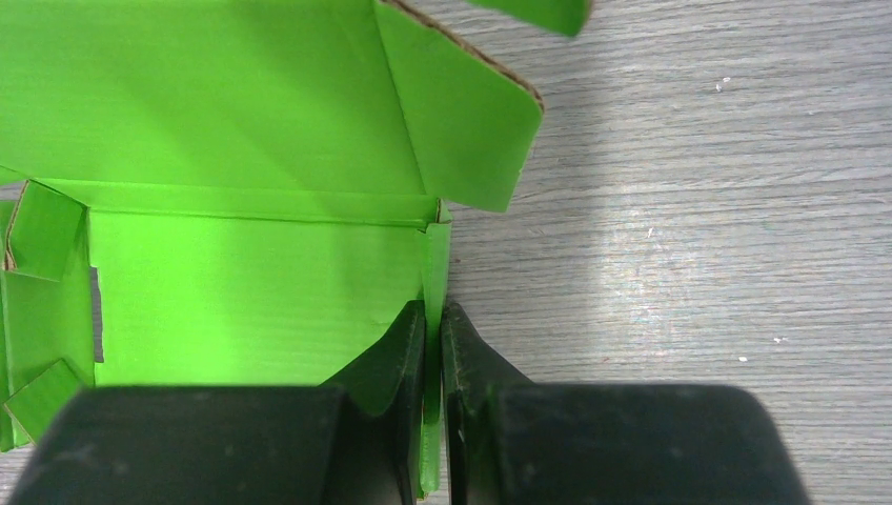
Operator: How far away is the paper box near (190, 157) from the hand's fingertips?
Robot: about 82 mm
